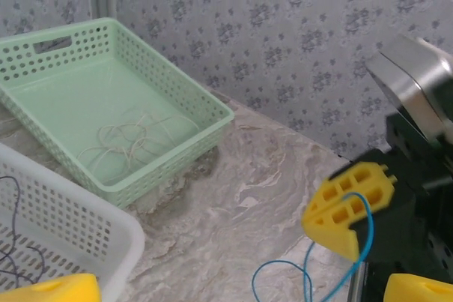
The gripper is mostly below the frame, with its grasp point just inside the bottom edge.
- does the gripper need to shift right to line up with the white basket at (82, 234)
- No.
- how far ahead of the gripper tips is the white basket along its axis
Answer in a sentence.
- Counting only the direction the gripper points, the white basket is ahead of the jaw tips by 21.7cm.
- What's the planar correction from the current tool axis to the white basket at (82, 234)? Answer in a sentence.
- To line the gripper up with the white basket at (82, 234) in its own frame, it should move 18.9cm to the left and 13.7cm down.
